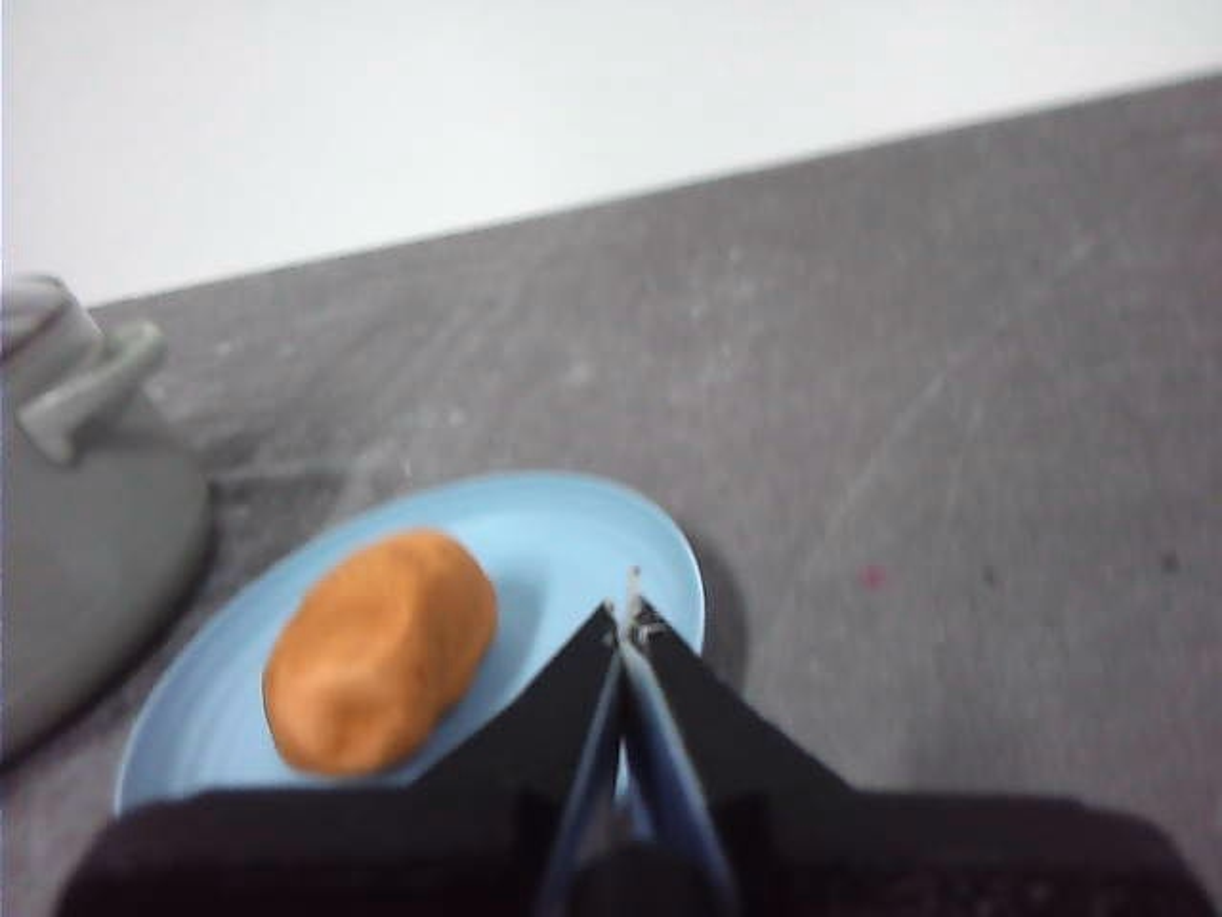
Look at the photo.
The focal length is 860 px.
Let me know the length of the potato. (in centimetres) Number only.
Answer:
8.4
Is the potato's width under 4.7 cm?
Answer:
no
Estimate depth: the plate. (in centimetres) Number only.
Answer:
35.0
